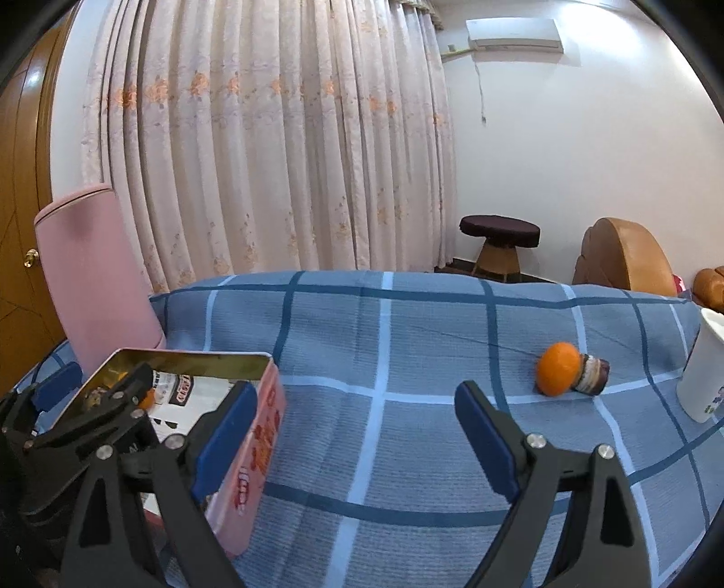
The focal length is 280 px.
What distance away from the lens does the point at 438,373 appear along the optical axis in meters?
0.24

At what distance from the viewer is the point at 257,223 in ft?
3.52

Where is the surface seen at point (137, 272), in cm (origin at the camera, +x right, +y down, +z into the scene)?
(-27.1, -4.8, 27.0)

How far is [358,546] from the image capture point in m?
0.11

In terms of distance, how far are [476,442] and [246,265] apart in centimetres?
111.9

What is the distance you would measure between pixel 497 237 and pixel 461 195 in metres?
0.74

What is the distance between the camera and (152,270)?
74.3 centimetres

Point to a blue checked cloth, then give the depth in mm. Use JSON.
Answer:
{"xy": [407, 344], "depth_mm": 258}

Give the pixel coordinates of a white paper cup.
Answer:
[704, 367]

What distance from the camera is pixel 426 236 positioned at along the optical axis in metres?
2.06

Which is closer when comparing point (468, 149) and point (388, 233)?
point (388, 233)

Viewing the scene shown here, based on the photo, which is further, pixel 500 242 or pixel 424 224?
pixel 424 224

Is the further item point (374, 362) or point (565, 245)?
point (565, 245)

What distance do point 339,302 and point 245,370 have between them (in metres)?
0.12

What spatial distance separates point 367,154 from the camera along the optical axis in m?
1.34

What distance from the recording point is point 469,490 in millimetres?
139

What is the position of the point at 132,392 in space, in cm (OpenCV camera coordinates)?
(-12.1, 4.5, 11.2)

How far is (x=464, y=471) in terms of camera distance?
0.15 m

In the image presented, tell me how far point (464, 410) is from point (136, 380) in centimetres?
17.4
